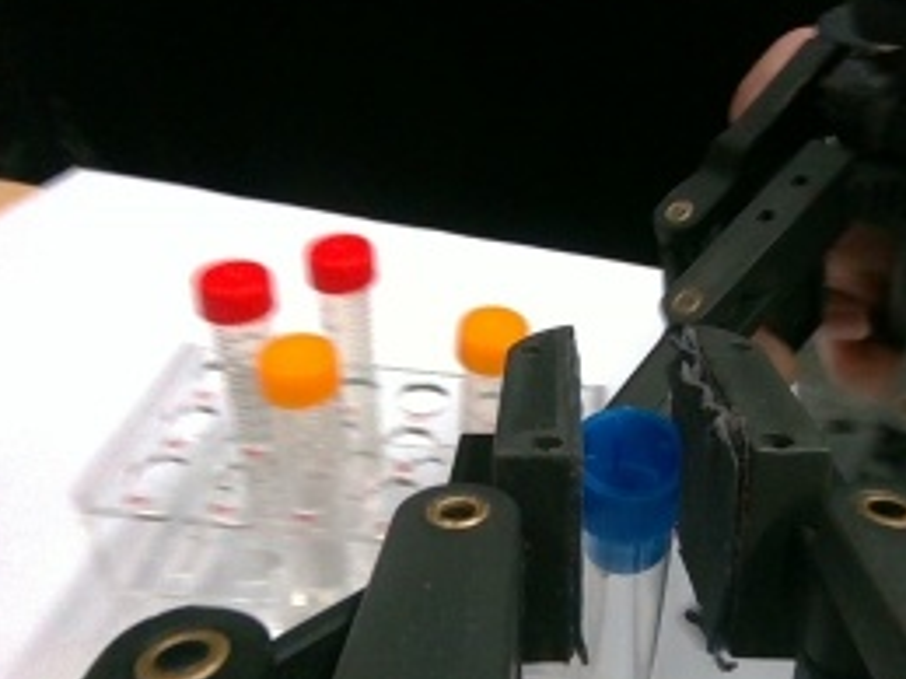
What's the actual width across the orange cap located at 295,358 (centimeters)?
1.9
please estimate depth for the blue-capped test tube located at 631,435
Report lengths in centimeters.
9.2
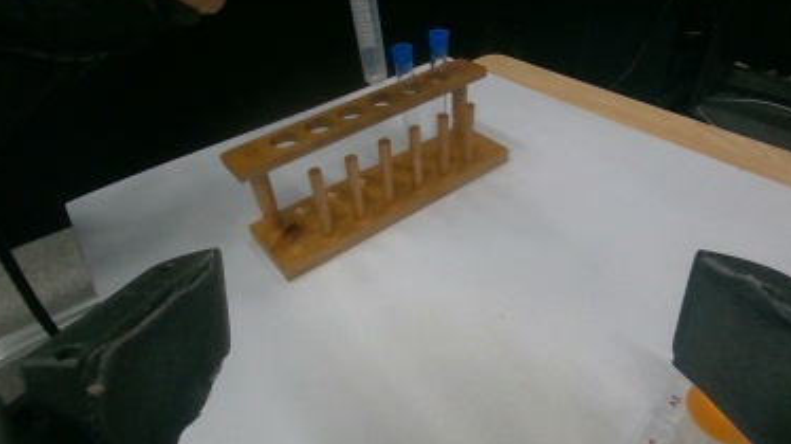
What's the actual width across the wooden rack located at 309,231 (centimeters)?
10.3
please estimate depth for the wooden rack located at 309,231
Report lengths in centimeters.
36.9
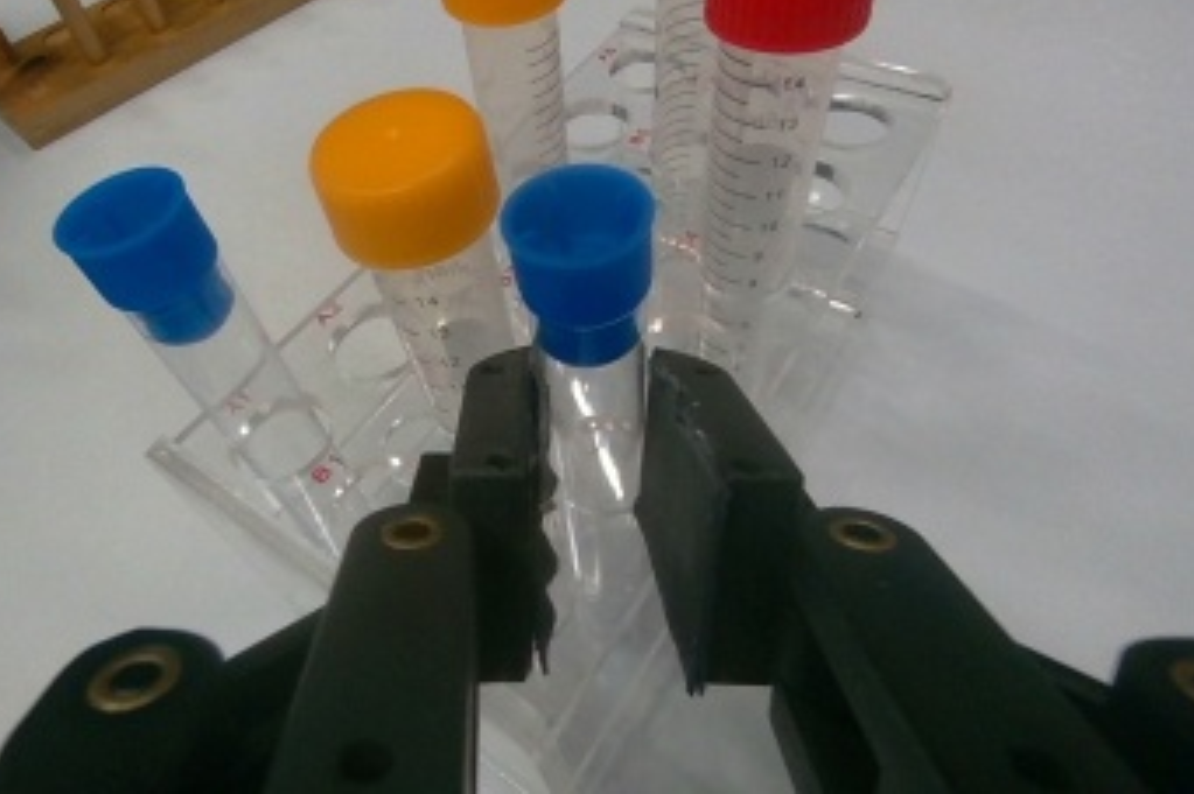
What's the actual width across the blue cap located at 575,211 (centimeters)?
1.2
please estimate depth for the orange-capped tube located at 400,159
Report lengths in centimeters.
8.3
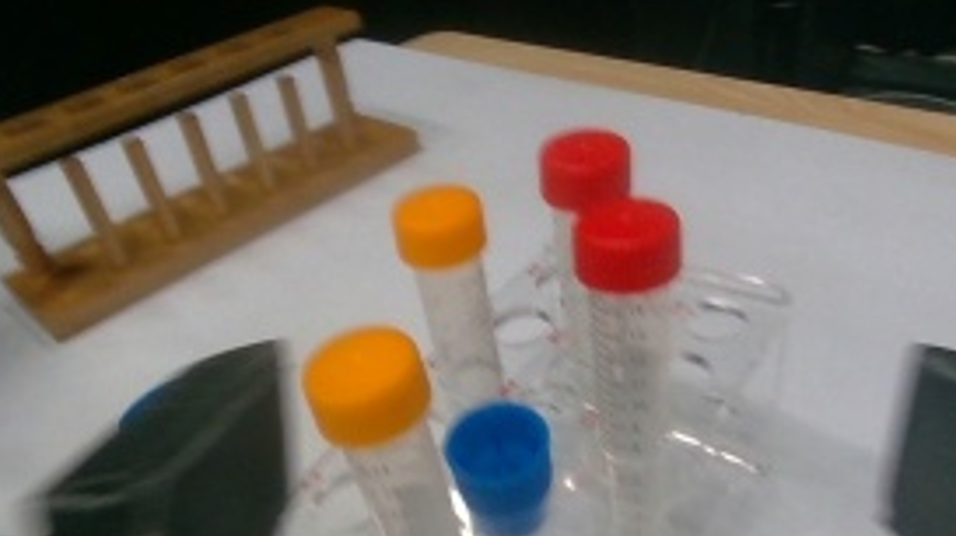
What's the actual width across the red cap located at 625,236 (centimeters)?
1.9
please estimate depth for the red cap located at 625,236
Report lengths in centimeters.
14.0
